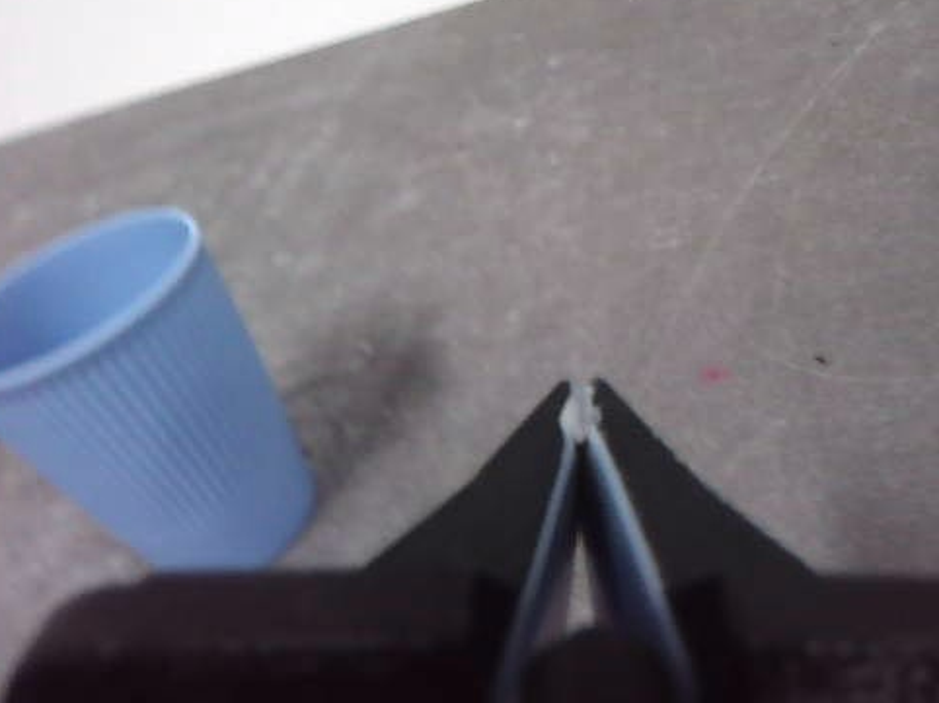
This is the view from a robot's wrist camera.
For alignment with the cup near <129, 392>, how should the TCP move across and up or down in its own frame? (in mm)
125 millimetres to the left, then 57 millimetres down
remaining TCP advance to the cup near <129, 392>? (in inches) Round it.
4 inches
